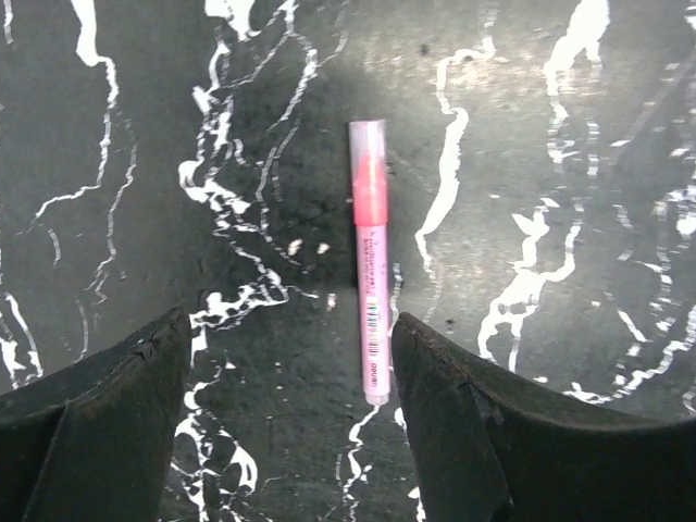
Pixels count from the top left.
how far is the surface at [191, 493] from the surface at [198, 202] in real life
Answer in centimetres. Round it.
15 cm

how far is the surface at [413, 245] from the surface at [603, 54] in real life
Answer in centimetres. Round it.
9 cm

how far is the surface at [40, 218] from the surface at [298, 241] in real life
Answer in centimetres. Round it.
11 cm

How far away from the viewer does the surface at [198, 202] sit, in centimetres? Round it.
19 cm

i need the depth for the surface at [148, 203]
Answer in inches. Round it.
7 in

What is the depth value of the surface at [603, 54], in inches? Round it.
7 in

